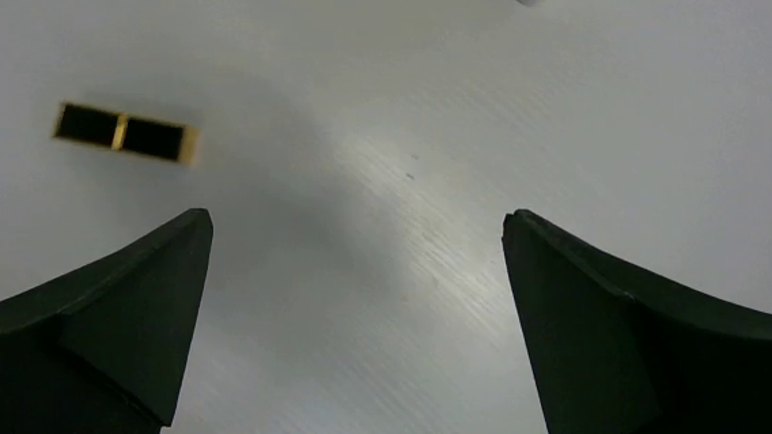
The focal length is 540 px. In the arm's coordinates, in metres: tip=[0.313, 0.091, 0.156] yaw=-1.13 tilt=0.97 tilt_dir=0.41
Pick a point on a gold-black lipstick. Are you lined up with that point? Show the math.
Gold-black lipstick: pixel (125, 134)
Going straight down, the gripper lands at: (349, 213)
Error right in the image ≈ -0.126 m
Error up in the image ≈ 0.046 m
Image right, in the arm's axes = (cos(yaw), sin(yaw)) = (cos(-1.13), sin(-1.13)) = (0.427, -0.904)
Image up, in the arm's axes = (-sin(yaw), cos(yaw)) = (0.904, 0.427)
Move = error right · image right + error up · image up = -0.126 · (0.427, -0.904) + 0.046 · (0.904, 0.427) = (-0.012, 0.134) m
New position = tip + move = (0.313, 0.091) + (-0.012, 0.134) = (0.301, 0.225) m
Length of the move = √((-0.012)² + 0.134²) = 0.135 m
Lined up (within 0.02 m)? 0.135 ≥ 0.02, so no
